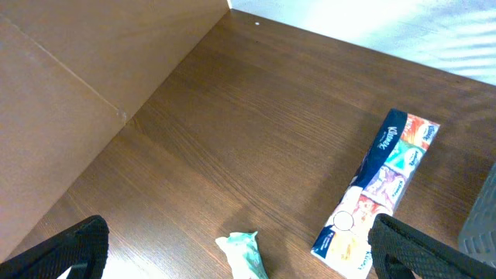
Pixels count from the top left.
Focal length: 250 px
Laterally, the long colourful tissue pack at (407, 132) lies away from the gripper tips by 0.24m right.
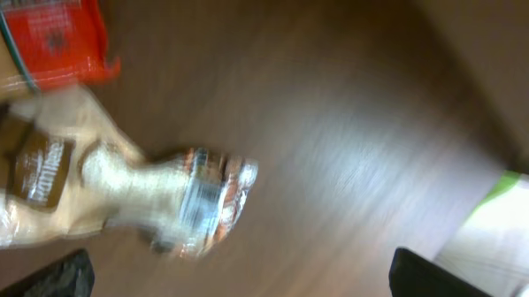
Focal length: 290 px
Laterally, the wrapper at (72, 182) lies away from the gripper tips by 0.14m left.
